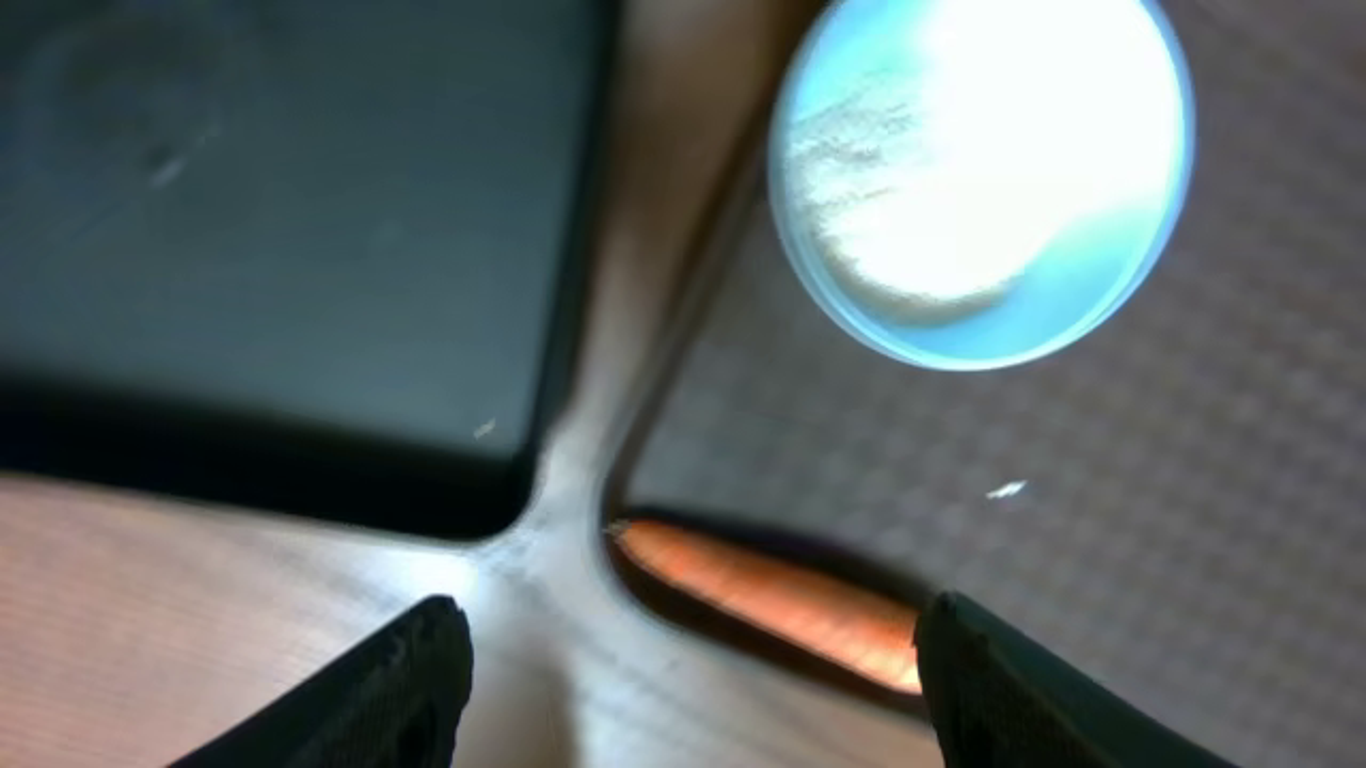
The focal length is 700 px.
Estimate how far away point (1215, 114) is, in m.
0.247
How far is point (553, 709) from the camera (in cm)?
26.3
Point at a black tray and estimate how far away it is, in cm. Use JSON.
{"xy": [302, 167], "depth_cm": 21.7}
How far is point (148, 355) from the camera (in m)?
0.222
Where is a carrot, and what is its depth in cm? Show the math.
Location: (842, 621)
Edge pixels: (760, 626), (787, 563)
Size in the image = sqrt((787 - 760)^2 + (626 - 563)^2) = 69 px
Real size ≈ 2.3 cm
Distance from the camera = focal length * real size / size in the image = 700 * 2.3 / 69 = 23.3 cm
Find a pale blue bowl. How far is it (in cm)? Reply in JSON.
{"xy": [1089, 269], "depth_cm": 21.6}
